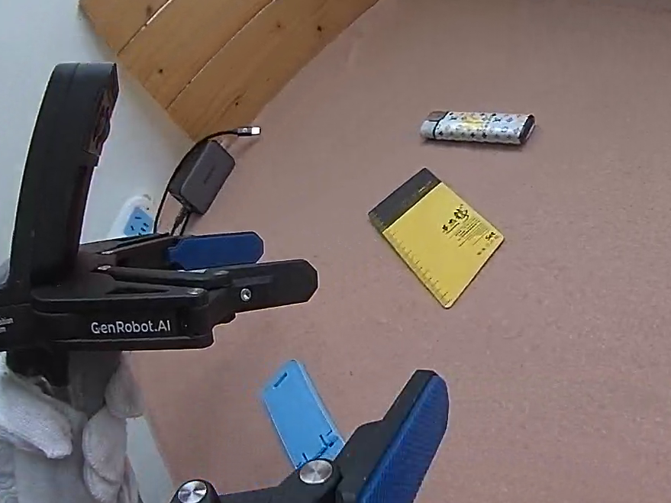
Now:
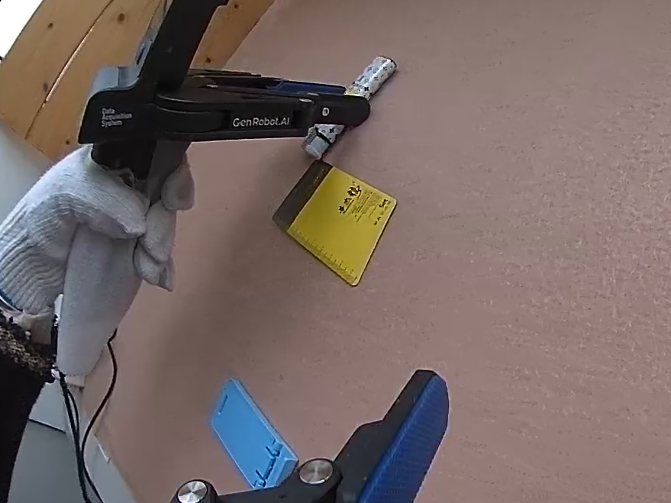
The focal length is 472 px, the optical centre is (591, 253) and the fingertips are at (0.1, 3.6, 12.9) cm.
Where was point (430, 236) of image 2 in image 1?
[532, 280]
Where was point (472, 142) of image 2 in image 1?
[589, 199]
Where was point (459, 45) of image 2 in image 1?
[587, 94]
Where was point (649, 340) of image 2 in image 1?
out of view
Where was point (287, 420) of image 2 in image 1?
[347, 415]
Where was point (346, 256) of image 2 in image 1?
[442, 277]
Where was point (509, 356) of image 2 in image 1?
[590, 414]
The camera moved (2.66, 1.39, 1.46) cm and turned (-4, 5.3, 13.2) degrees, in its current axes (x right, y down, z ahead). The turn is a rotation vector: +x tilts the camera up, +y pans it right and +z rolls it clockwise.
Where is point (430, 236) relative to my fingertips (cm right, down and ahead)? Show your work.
Match in image 1: (532, 280)
Lens distortion: too large to triangulate
Depth by eye ≈ 20.1 cm
Right of the camera ≈ -7.2 cm
Down from the camera ≈ -0.7 cm
Offset = (right, down, depth) - fingertips = (-7.2, -0.7, 20.1) - (0.1, 3.6, 12.9) = (-7.3, -4.3, 7.2) cm
Would closing now pinch that exact spot? no
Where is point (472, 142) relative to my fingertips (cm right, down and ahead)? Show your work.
Match in image 1: (589, 199)
Lens distortion: too large to triangulate
Depth by eye ≈ 21.8 cm
Right of the camera ≈ -5.7 cm
Down from the camera ≈ -5.3 cm
Offset = (right, down, depth) - fingertips = (-5.7, -5.3, 21.8) - (0.1, 3.6, 12.9) = (-5.8, -8.9, 8.9) cm
Would closing now pinch that exact spot? no
